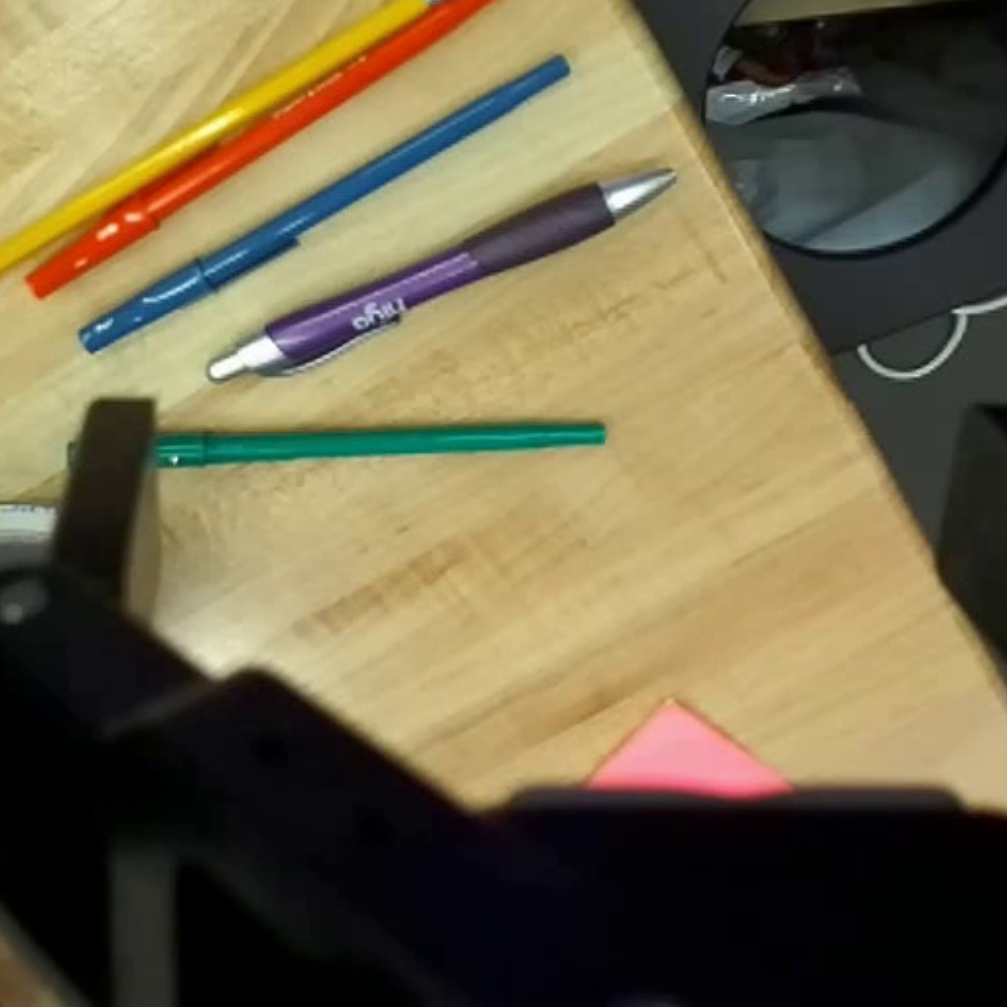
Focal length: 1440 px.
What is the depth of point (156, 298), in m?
0.394
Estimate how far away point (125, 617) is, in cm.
11.3
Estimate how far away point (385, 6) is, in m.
0.376
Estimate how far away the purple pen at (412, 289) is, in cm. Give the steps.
True size ≈ 13.7 cm
Endpoints: (209, 379), (672, 174)
Apparent size = √((672 − 209)² + (379 − 174)²) = 506 px
Depth = focal length × true size / apparent size = 1440 × 13.7 / 506 = 39.0 cm
